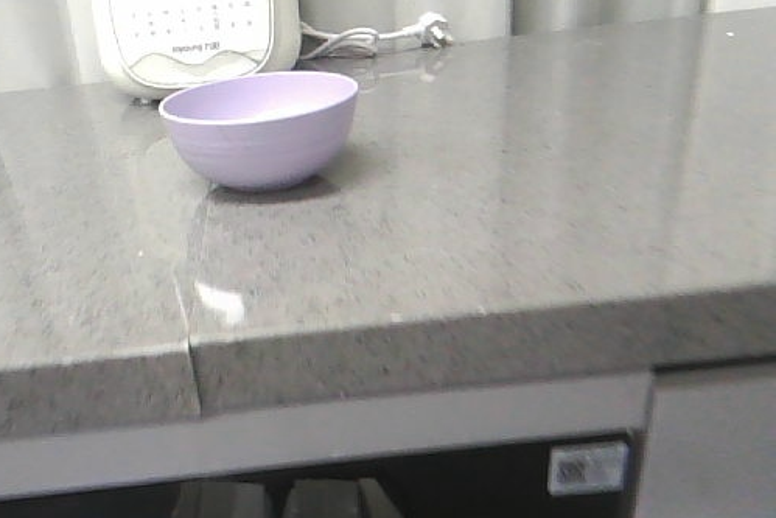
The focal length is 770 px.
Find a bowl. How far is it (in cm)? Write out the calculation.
Location: (263, 131)
Opposite edges: (171, 141), (351, 123)
Span in the image = sqrt((351 - 171)**2 + (141 - 123)**2) = 181 px
Real span ~ 11.7 cm
Distance from the camera = focal length * real span / span in the image = 770 * 11.7 / 181 = 49.8 cm
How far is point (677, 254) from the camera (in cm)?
38.1
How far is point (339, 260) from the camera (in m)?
0.412
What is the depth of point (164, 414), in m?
0.371
